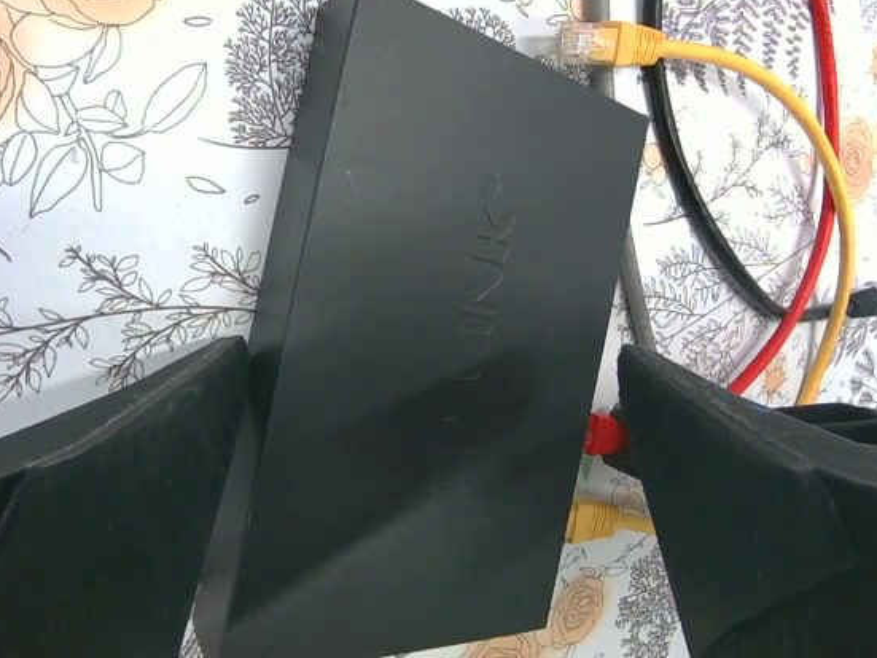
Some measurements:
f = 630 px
Is a left pan the correct fix for the yellow plug at (591, 518) being off-centre?
(a) yes (b) no
b

Splitting the image down the middle, would the left piece hold more or less of the red plug at (605, 434) than the right piece?
(a) less (b) more
a

Would a sideways shift to the camera's right take the gripper toward or away from the yellow plug at (591, 518)?
(a) away from (b) toward
b

To put the red plug at (605, 434) at the image centre by turning the camera, should the camera turn right or left?
(a) right (b) left
a

